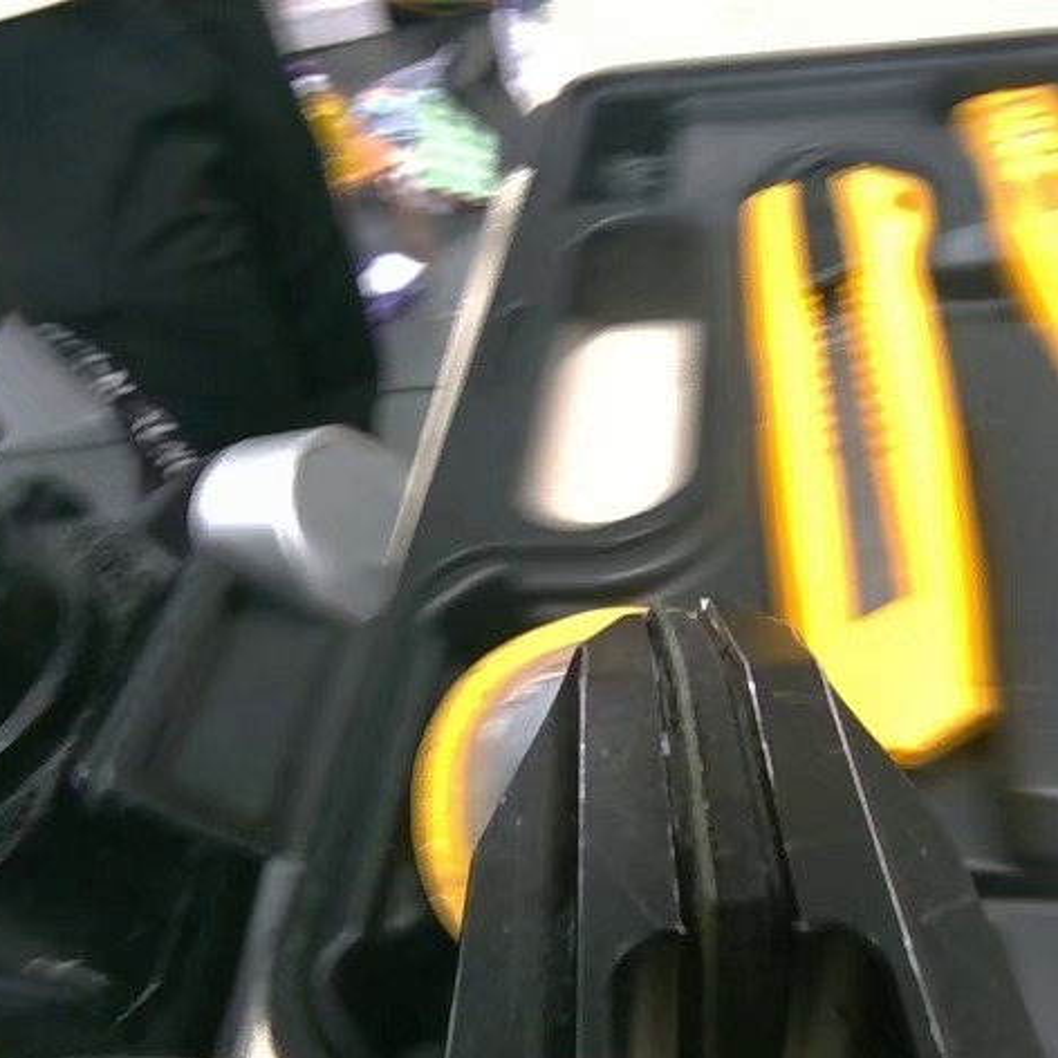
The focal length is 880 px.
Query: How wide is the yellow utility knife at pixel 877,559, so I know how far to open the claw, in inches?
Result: My estimate is 1.3 in.
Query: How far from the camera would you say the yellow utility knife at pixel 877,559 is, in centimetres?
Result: It's roughly 12.8 cm from the lens.
